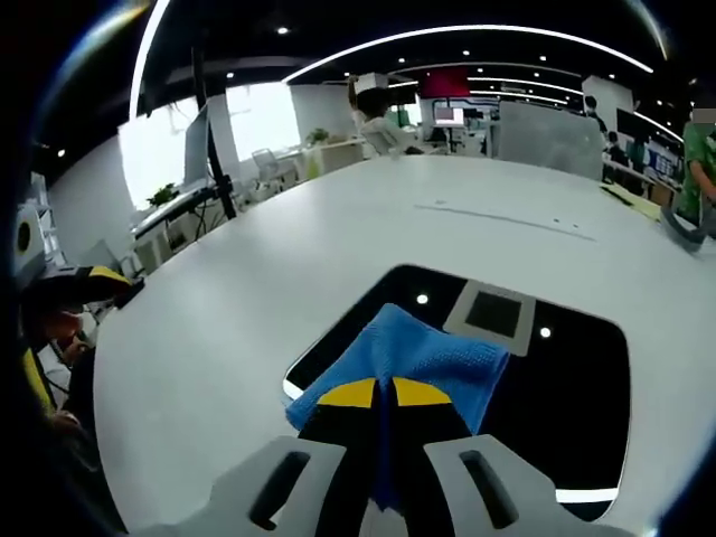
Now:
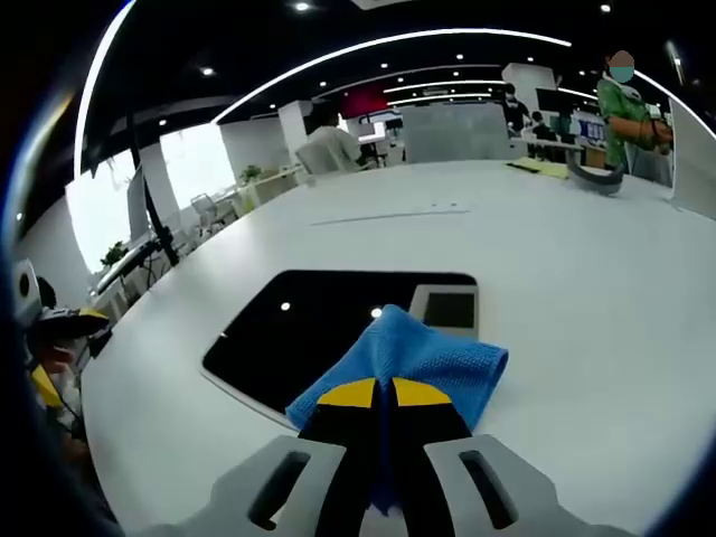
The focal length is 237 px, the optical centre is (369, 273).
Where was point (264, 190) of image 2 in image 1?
[330, 155]
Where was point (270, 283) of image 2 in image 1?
[385, 277]
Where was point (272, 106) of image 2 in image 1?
[346, 75]
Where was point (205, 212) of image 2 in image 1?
[265, 166]
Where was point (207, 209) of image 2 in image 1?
[268, 164]
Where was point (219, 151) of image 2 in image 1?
[287, 110]
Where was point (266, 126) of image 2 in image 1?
[338, 94]
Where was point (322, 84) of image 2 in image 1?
[401, 60]
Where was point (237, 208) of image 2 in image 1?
[299, 168]
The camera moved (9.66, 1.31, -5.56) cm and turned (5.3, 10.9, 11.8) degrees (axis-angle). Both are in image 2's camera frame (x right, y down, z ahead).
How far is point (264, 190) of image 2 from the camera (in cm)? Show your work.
Match in image 1: (330, 155)
Lens distortion: too large to triangulate
Depth ≈ 335.3 cm
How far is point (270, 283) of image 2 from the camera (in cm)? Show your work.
Match in image 1: (385, 277)
Lens distortion: too large to triangulate
Depth ≈ 26.9 cm
